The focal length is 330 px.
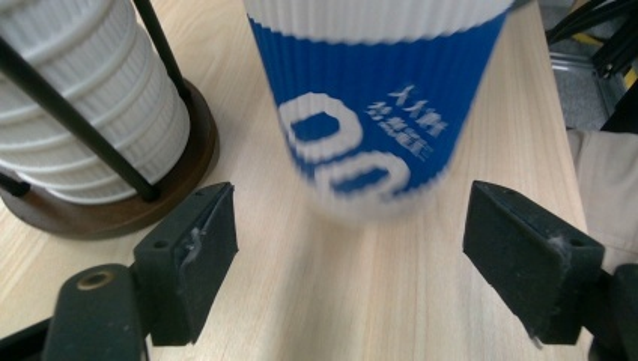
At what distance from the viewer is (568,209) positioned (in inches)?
6.71

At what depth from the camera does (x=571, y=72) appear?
1185 millimetres

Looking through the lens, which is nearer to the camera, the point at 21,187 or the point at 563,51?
the point at 21,187

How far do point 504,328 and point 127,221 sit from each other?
0.582 ft

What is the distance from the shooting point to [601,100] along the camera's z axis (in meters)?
1.125

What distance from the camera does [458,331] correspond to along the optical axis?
141mm

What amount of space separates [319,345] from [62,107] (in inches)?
5.01

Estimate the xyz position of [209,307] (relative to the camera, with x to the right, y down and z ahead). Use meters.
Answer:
(-0.026, 0.030, 0.077)

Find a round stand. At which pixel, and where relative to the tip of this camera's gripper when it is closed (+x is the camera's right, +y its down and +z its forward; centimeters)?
(113,215), offset (-10.6, 0.9, 3.9)

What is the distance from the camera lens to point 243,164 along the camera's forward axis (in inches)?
7.09

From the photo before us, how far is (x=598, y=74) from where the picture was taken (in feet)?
3.910

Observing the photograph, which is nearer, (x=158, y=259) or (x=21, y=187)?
(x=158, y=259)

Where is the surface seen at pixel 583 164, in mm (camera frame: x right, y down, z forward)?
(214, -13, 263)

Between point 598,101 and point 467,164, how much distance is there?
1.309m

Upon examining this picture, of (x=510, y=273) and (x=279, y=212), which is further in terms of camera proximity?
(x=279, y=212)

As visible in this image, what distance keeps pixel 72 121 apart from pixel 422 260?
0.492ft

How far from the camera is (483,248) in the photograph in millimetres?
89

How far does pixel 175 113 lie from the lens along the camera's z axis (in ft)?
0.521
